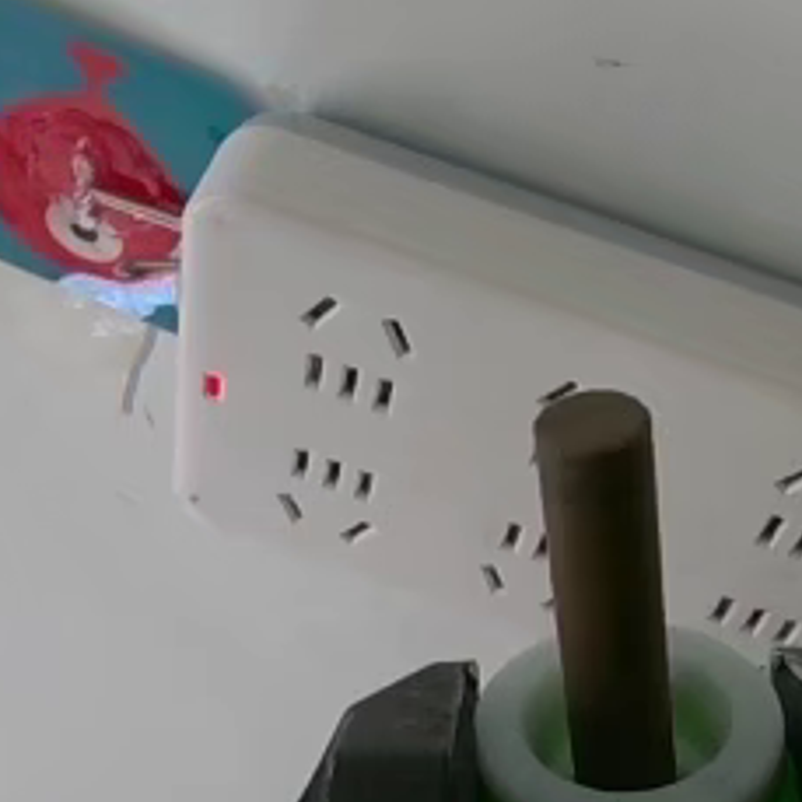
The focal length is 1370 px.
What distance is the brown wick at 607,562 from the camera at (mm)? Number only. 82
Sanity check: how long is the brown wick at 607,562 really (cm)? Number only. 2.6
